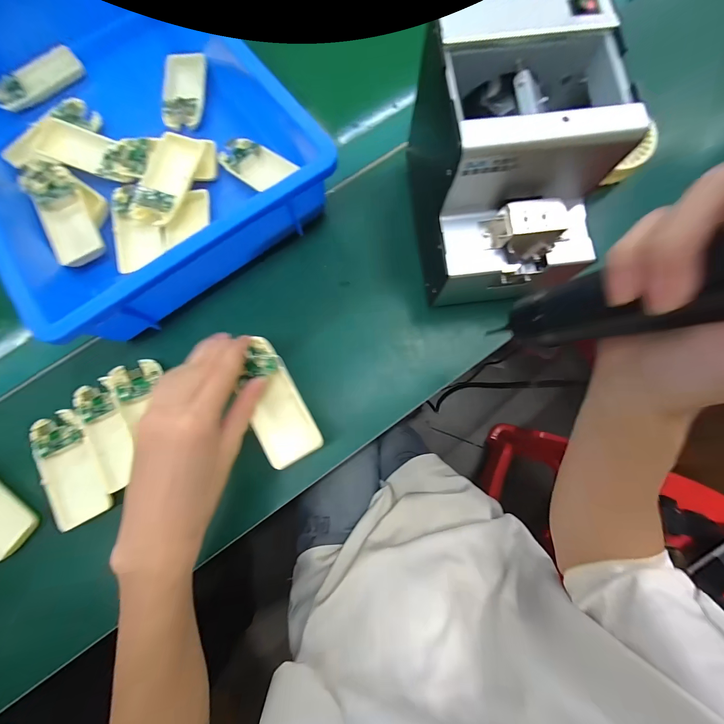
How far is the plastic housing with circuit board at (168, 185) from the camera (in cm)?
33.7
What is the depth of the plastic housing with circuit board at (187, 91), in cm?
37.4
